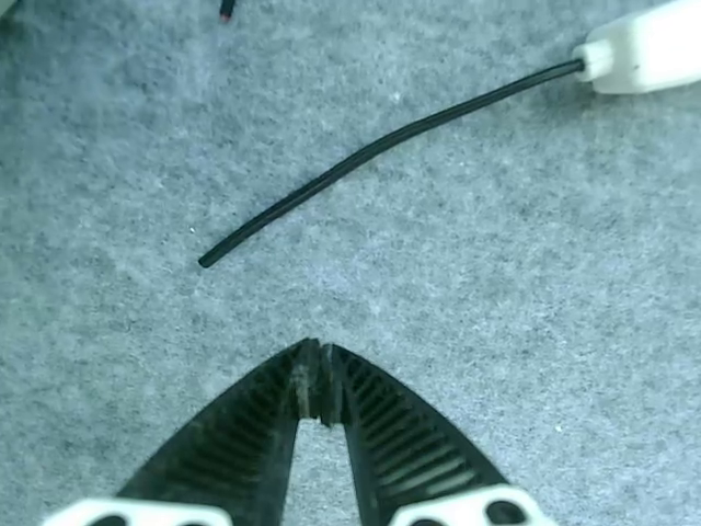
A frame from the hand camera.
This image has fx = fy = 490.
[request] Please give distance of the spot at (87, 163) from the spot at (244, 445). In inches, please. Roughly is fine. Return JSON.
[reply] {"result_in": 4}
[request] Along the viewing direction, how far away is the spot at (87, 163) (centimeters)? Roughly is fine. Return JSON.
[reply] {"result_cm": 16}
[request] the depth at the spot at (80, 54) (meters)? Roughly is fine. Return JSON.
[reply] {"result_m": 0.15}
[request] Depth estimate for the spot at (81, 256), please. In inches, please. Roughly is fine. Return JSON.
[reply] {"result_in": 7}
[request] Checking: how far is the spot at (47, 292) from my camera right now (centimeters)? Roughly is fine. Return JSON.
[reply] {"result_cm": 17}
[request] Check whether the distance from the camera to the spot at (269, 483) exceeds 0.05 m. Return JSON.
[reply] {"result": true}
